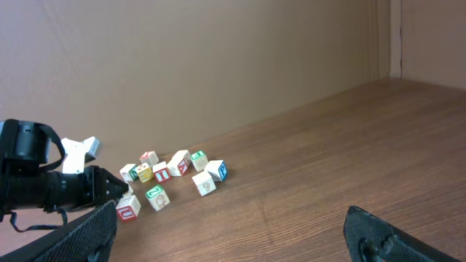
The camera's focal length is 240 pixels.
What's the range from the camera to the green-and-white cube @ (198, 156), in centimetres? around 50.3 cm
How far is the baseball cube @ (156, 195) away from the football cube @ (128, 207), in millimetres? around 52 mm
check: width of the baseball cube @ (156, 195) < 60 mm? yep
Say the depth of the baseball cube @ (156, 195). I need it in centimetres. around 42.8 cm
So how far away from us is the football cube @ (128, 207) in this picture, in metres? around 0.422 m
